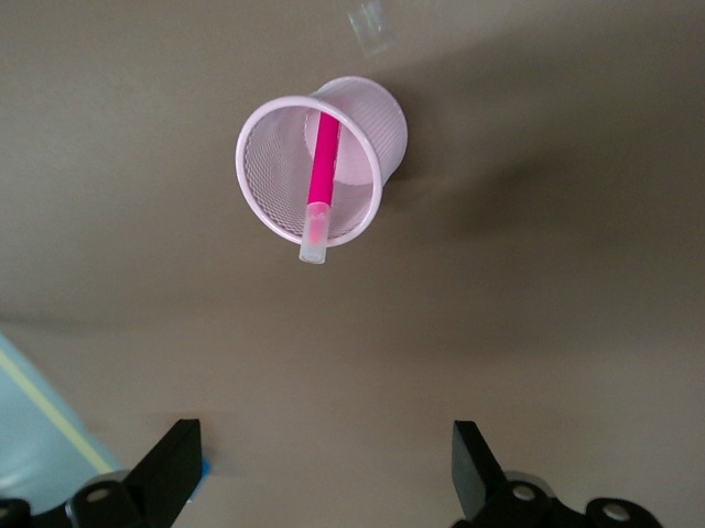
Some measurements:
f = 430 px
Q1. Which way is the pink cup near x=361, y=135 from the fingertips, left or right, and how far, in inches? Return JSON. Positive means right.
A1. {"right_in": 0.5}

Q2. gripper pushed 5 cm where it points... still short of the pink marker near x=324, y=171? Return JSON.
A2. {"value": true}

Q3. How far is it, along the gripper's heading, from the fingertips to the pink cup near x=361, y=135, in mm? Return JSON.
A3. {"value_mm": 61}

